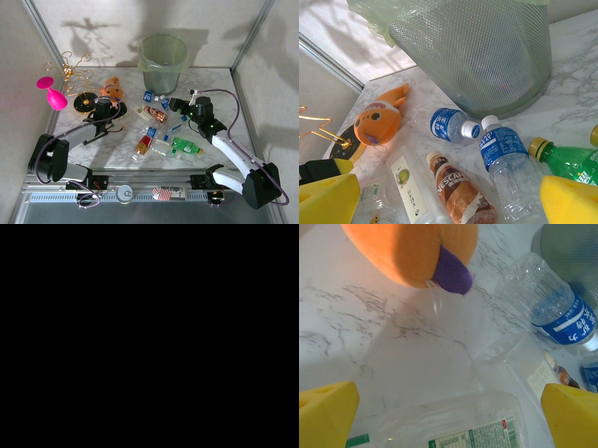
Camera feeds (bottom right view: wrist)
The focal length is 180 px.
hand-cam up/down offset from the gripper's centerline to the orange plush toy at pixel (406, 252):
6.1 centimetres up
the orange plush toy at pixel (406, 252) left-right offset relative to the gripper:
2.9 centimetres left
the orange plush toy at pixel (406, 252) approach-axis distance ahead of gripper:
6.0 centimetres
